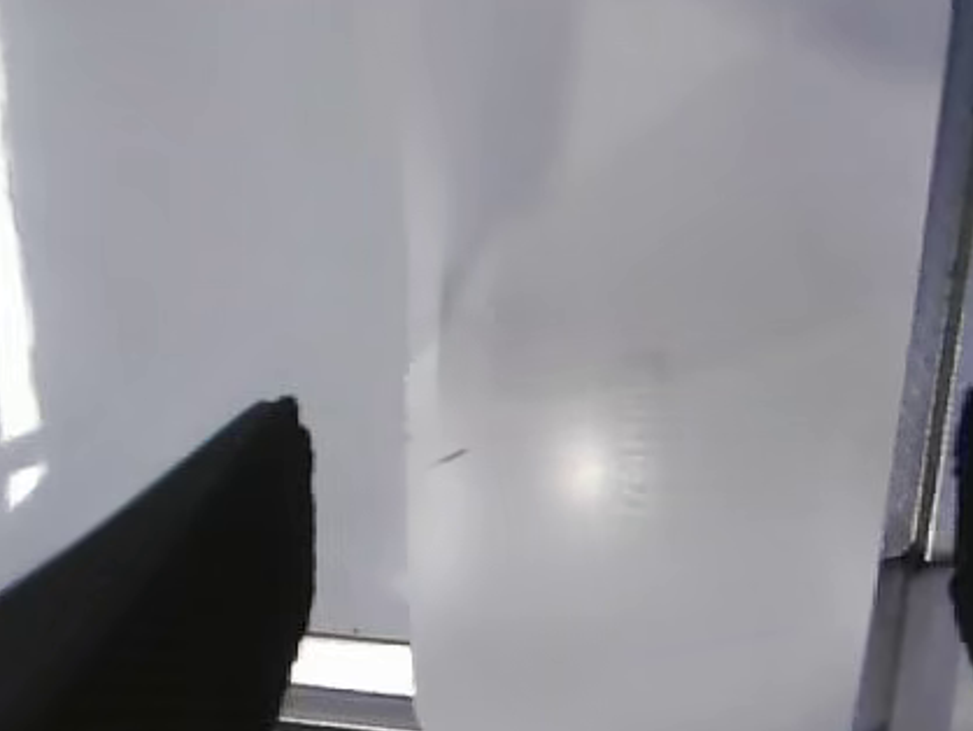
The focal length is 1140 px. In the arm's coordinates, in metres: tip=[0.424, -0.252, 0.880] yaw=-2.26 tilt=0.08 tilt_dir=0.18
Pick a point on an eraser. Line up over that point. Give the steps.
Eraser: at (666, 320)
Going straight down, the gripper lands at: (633, 380)
Gap right in the picture ≈ 0.004 m
Gap up in the picture ≈ 0.008 m
Picture right, in the arm's axes = (cos(yaw), sin(yaw)) = (cos(-2.26), sin(-2.26)) = (-0.636, -0.772)
Picture up, in the arm's axes = (-sin(yaw), cos(yaw)) = (0.772, -0.636)
Move = gap right × picture right + gap up × picture up = 0.004 × (-0.636, -0.772) + 0.008 × (0.772, -0.636) = (0.004, -0.008) m
Target = tip + move = (0.424, -0.252) + (0.004, -0.008) = (0.428, -0.260) m
Length of the move = √(0.004² + (-0.008)²) = 0.009 m
Lined up before moving (within 0.02 m)? 0.009 < 0.02, so yes
